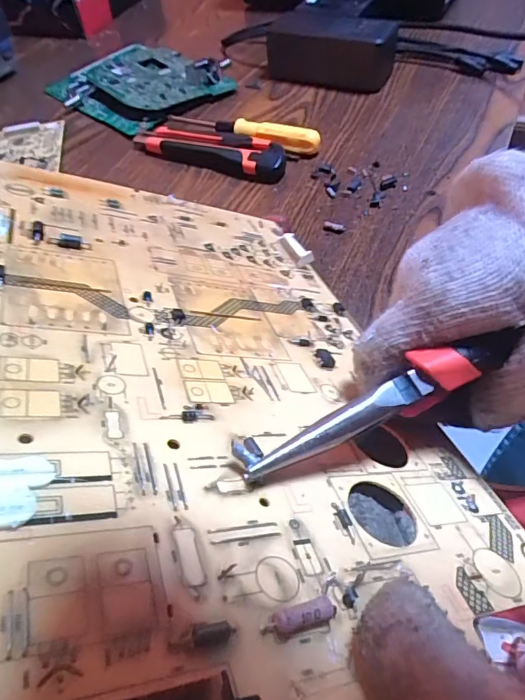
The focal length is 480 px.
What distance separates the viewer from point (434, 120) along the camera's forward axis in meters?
0.453

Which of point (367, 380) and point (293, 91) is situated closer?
point (367, 380)

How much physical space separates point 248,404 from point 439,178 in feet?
1.034

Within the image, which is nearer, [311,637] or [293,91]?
[311,637]

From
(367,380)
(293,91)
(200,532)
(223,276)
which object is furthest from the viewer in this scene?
(293,91)

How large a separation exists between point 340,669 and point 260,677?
2.0 cm

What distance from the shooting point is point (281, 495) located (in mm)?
145

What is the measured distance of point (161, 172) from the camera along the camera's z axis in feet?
1.488

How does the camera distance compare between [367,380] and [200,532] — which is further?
[367,380]

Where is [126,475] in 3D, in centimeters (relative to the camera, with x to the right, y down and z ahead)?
(-3.7, 3.4, 13.1)

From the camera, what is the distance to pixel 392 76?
507mm

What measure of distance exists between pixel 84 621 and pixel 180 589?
21mm

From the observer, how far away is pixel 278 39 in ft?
1.654

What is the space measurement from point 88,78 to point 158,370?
1.665 ft

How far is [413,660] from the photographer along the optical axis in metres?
0.098

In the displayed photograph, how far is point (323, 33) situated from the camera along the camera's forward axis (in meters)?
0.482

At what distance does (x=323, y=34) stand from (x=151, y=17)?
0.359 meters

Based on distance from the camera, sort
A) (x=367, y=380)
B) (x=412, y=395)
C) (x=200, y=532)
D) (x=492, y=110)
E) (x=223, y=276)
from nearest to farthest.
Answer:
(x=200, y=532), (x=412, y=395), (x=367, y=380), (x=223, y=276), (x=492, y=110)

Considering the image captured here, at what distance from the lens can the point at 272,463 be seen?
0.141m

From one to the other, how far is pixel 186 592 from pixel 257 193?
1.166 ft

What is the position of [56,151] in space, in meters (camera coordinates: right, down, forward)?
(-0.203, -0.196, 0.477)

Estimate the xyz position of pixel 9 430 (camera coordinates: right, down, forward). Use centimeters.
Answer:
(-6.8, 2.2, 12.9)

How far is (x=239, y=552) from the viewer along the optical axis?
0.124 m
